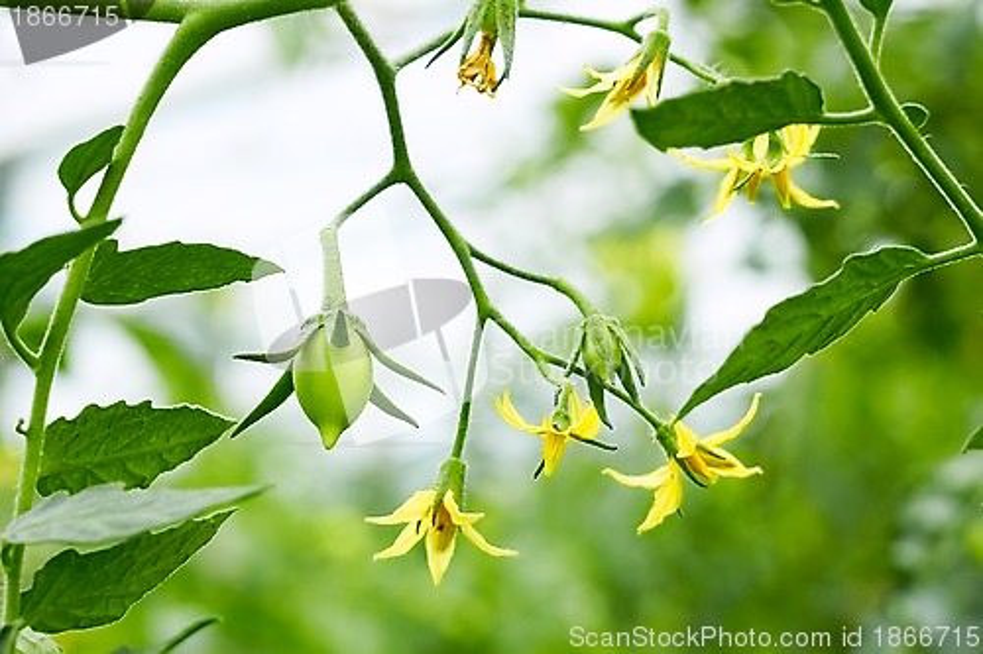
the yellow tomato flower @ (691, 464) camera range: 33.9 centimeters
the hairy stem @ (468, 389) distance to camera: 33.3 centimeters
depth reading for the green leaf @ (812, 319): 30.0 centimeters
